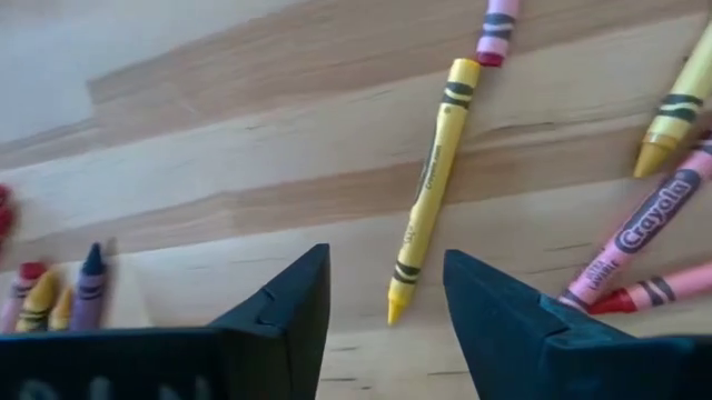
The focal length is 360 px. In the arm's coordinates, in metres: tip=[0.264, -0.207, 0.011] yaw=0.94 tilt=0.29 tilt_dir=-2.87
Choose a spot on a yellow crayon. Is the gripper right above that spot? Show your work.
Yellow crayon: at (429, 182)
Spot straight below the gripper: (403, 245)
Offset right in the picture ~ 0.008 m
Offset up in the picture ~ 0.022 m
Picture right, in the arm's axes = (cos(yaw), sin(yaw)) = (cos(0.94), sin(0.94)) = (0.590, 0.808)
Picture up, in the arm's axes = (-sin(yaw), cos(yaw)) = (-0.808, 0.590)
Move = offset right * picture right + offset up * picture up = 0.008 * (0.590, 0.808) + 0.022 * (-0.808, 0.590) = (-0.013, 0.019) m
Target = tip + move = (0.264, -0.207) + (-0.013, 0.019) = (0.251, -0.188) m
Length of the move = sqrt((-0.013)**2 + 0.019**2) = 0.023 m
Lined up (within 0.02 m)? 0.023 >= 0.02, so no
